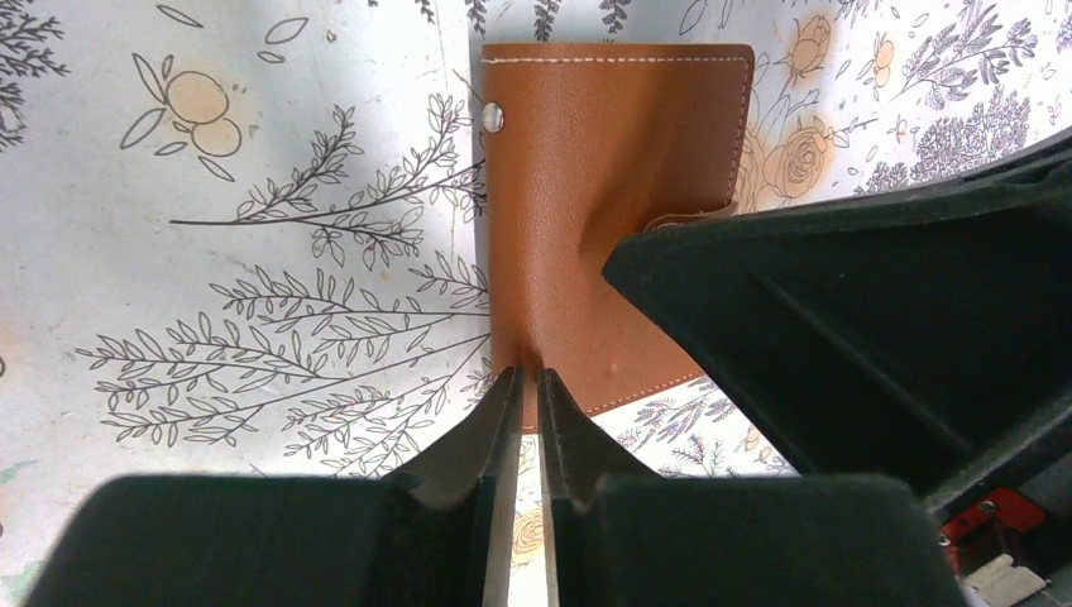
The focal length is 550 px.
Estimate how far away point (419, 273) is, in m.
0.142
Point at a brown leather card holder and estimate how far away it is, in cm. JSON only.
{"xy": [616, 119], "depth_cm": 13.9}
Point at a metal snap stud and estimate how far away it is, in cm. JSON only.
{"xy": [493, 110], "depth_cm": 12.8}
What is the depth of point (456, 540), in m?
0.056
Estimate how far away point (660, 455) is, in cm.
22.5
